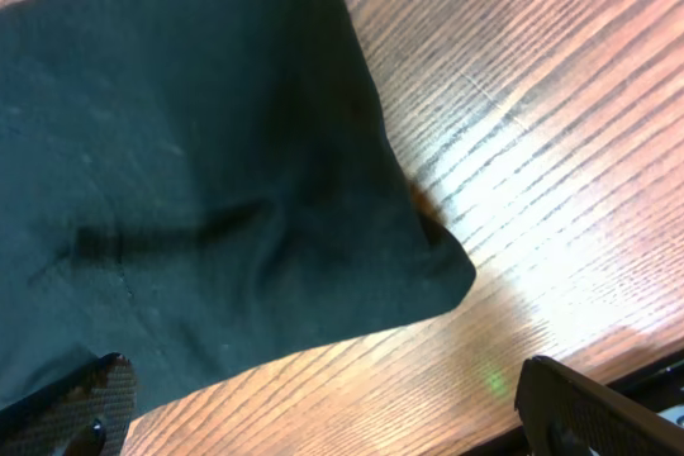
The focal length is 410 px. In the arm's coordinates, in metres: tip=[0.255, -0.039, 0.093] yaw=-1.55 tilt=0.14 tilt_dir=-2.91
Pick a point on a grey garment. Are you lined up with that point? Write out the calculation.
Grey garment: at (172, 222)
Spot straight below the gripper: (320, 186)
Offset right in the image: about -0.068 m
Offset up in the image: about -0.021 m
Image right, in the arm's axes = (cos(yaw), sin(yaw)) = (cos(-1.55), sin(-1.55)) = (0.021, -1.000)
Image up, in the arm's axes = (-sin(yaw), cos(yaw)) = (1.000, 0.021)
Move = offset right * image right + offset up * image up = -0.068 * (0.021, -1.000) + (-0.021) * (1.000, 0.021) = (-0.022, 0.068) m
Target = tip + move = (0.255, -0.039) + (-0.022, 0.068) = (0.233, 0.029) m
Distance to move = sqrt((-0.022)^2 + 0.068^2) = 0.071 m
Lined up (within 0.02 m)? 0.071 >= 0.02, so no
